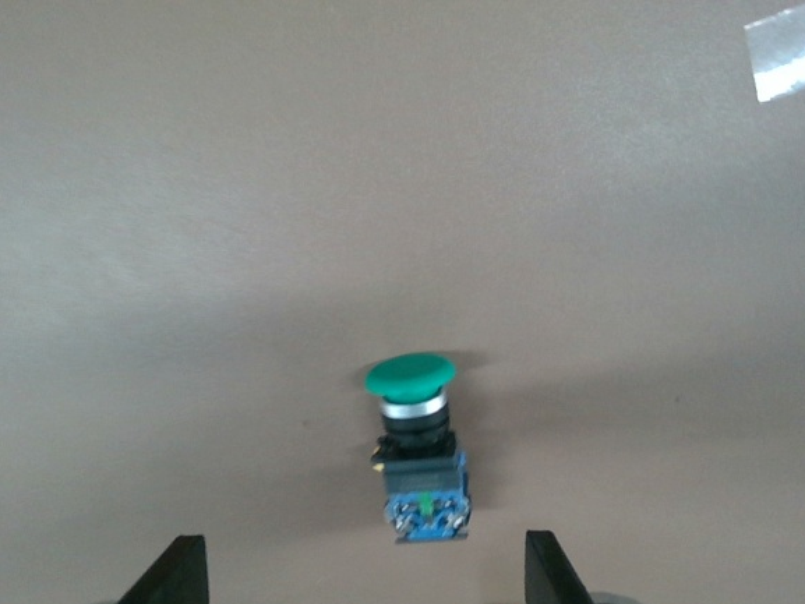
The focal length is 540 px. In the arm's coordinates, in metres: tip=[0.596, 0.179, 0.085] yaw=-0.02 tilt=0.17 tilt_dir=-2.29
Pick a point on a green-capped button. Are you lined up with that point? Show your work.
Green-capped button: pixel (413, 377)
Going straight down, the gripper lands at: (397, 450)
Error right in the image ≈ 0.008 m
Error up in the image ≈ 0.032 m
Image right, in the arm's axes = (cos(yaw), sin(yaw)) = (cos(-0.02), sin(-0.02)) = (1.000, -0.020)
Image up, in the arm's axes = (-sin(yaw), cos(yaw)) = (0.020, 1.000)
Move = error right * image right + error up * image up = 0.008 * (1.000, -0.020) + 0.032 * (0.020, 1.000) = (0.009, 0.032) m
New position = tip + move = (0.596, 0.179) + (0.009, 0.032) = (0.605, 0.211) m
Length of the move = sqrt(0.009^2 + 0.032^2) = 0.033 m
Lined up (within 0.02 m)? 0.033 >= 0.02, so no
